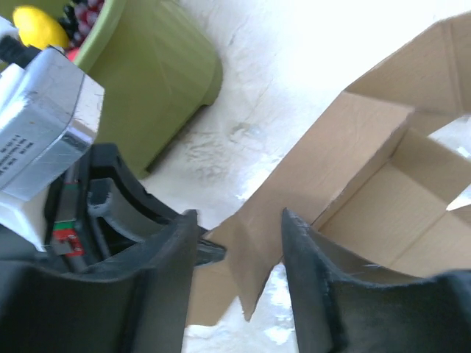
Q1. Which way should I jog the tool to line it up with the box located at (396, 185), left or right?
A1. Right, judging by the image.

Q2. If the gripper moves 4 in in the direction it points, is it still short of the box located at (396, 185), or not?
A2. no

